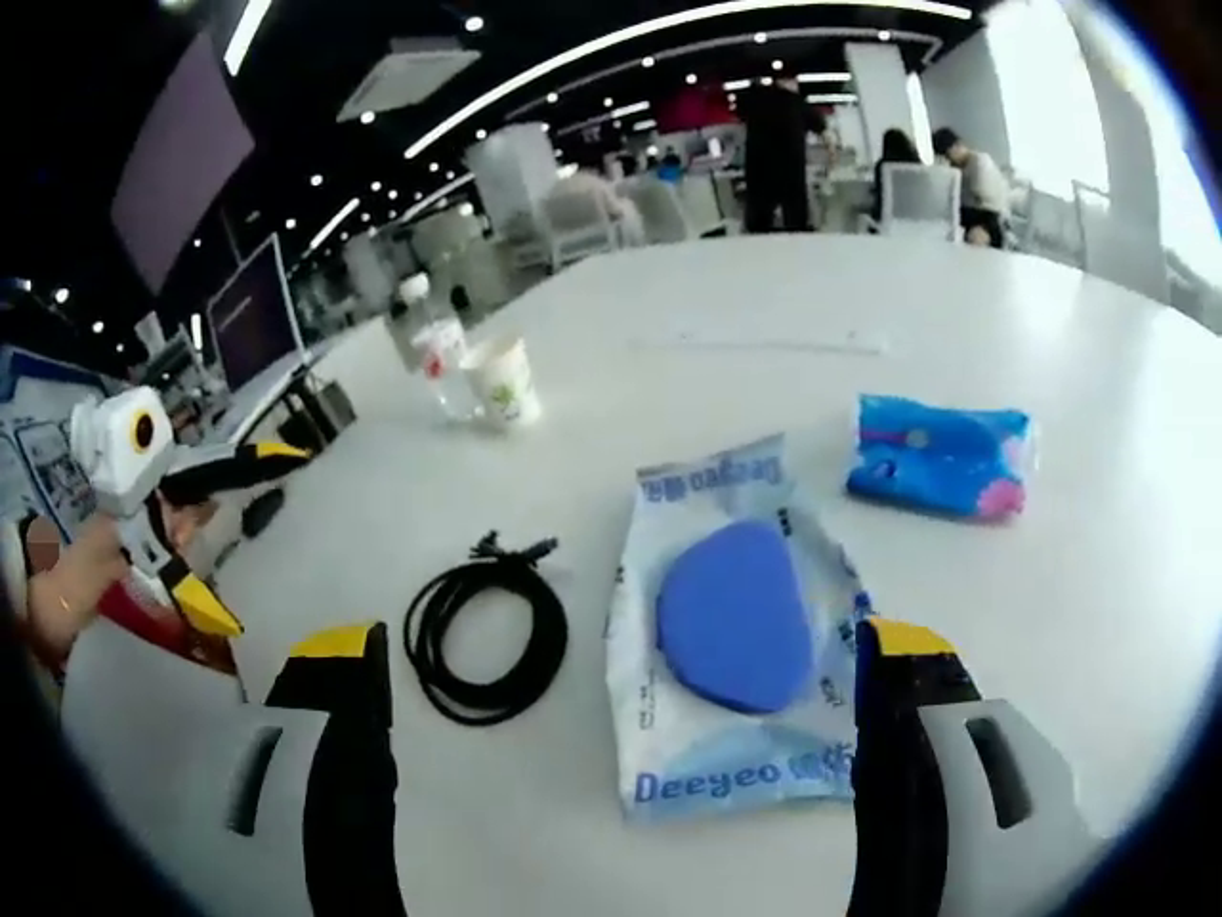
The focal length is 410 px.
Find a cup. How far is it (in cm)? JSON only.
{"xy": [493, 363], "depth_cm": 35.2}
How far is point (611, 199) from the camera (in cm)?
249.5
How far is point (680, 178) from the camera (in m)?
2.494
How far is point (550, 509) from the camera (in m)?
0.295
